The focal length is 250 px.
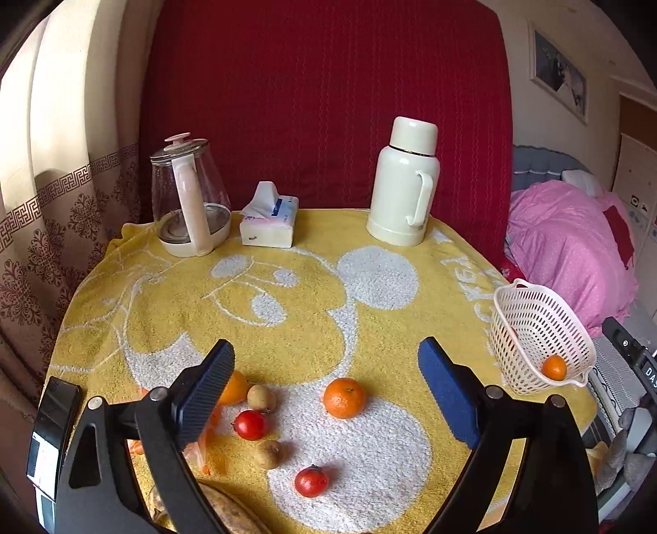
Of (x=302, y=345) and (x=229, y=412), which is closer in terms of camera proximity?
(x=229, y=412)

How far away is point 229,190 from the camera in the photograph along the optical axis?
91.4 centimetres

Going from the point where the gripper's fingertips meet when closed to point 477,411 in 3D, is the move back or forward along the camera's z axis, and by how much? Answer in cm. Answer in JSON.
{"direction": "back", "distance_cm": 6.9}

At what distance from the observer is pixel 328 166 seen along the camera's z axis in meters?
0.91

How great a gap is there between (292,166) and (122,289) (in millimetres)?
759

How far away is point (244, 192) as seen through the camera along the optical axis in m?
0.93

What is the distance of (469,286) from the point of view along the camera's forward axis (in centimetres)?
38.4

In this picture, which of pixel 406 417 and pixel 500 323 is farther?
pixel 500 323

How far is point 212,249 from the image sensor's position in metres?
0.41

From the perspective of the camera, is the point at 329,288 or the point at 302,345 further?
the point at 329,288

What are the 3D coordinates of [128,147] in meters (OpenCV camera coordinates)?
(-0.747, -0.468, 0.648)

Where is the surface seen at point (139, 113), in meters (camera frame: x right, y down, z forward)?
(-0.761, -0.642, 0.664)

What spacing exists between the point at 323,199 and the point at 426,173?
2.043 feet

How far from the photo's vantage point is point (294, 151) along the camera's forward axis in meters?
0.88

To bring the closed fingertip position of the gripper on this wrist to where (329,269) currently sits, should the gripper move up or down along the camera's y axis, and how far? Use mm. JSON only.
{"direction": "up", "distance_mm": 38}

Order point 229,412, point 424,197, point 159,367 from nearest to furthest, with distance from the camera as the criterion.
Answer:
1. point 229,412
2. point 159,367
3. point 424,197

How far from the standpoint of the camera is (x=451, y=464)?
0.17 meters

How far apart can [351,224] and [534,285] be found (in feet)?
1.23

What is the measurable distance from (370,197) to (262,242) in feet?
2.18

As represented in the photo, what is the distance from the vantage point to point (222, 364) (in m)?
0.10

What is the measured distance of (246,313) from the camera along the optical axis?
1.025ft

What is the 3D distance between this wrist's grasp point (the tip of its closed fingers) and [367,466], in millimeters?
149

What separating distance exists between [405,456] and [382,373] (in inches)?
3.88

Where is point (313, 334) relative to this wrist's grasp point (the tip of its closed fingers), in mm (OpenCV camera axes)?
(-15, 41, 166)

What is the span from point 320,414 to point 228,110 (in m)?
1.00

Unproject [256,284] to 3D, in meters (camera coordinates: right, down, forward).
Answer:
(-0.097, 0.018, 0.347)

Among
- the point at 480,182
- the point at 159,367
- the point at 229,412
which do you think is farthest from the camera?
the point at 480,182
